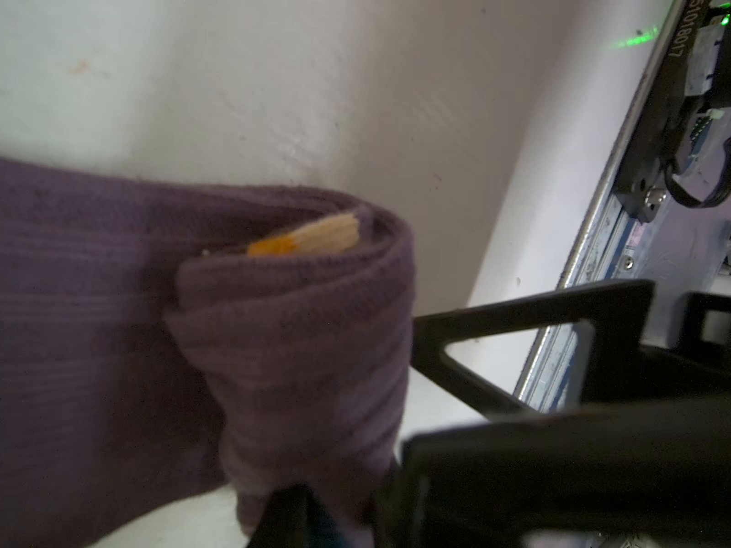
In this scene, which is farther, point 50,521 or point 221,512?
point 221,512

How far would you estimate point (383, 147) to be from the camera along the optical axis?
0.313 feet

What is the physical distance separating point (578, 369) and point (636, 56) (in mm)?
181

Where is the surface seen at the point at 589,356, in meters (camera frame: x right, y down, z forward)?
(0.073, 0.025, 0.107)

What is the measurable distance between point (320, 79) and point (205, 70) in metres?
0.028

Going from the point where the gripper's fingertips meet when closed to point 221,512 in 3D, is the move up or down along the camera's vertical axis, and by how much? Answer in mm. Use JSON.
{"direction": "down", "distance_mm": 21}

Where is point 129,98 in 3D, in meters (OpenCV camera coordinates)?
(-0.046, -0.032, 0.055)

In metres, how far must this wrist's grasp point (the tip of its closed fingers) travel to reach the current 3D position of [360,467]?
0.029

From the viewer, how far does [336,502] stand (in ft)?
0.215

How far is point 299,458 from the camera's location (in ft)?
0.208

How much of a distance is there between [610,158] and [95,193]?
0.836ft

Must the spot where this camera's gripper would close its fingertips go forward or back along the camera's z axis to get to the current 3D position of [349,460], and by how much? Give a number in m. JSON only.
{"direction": "back", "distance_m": 0.027}

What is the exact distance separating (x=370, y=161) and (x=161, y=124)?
5.5 cm

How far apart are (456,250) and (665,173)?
193 millimetres

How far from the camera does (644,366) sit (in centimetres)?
10.5

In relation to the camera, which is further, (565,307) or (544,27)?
(544,27)

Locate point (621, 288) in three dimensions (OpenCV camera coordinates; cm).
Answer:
(7.9, 0.4, 10.2)

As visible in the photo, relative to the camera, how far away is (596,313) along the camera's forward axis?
10.4cm

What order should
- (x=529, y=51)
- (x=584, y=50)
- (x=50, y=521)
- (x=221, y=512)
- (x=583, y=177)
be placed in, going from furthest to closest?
(x=583, y=177) → (x=584, y=50) → (x=529, y=51) → (x=221, y=512) → (x=50, y=521)

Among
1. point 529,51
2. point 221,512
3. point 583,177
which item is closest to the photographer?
point 221,512

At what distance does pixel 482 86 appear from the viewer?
116 millimetres

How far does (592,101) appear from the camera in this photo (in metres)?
0.170

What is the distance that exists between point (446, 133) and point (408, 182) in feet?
0.074

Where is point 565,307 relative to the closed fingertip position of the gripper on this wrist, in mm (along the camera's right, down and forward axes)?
(73, -41, 11)

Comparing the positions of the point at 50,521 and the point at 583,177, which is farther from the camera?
the point at 583,177

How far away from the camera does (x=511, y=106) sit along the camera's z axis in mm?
130

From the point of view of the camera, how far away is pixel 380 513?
0.205 feet
